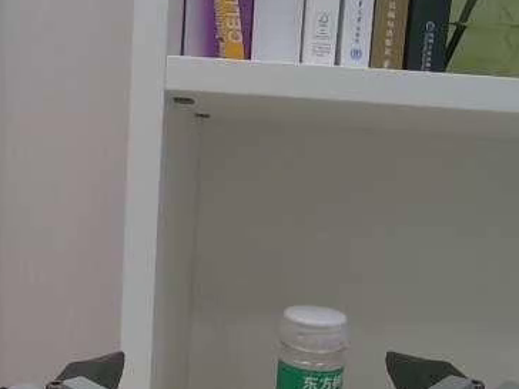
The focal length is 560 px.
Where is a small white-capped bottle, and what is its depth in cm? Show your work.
Position in the image: (311, 359)
Edge pixels: (278, 356), (344, 361)
Span in the image = √((344 − 278)² + (361 − 356)²) = 66 px
Physical span ≈ 3.9 cm
Depth = focal length × physical span / span in the image = 560 × 3.9 / 66 = 33.1 cm
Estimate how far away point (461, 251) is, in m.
0.54
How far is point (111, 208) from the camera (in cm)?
55.2
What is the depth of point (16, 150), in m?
0.55
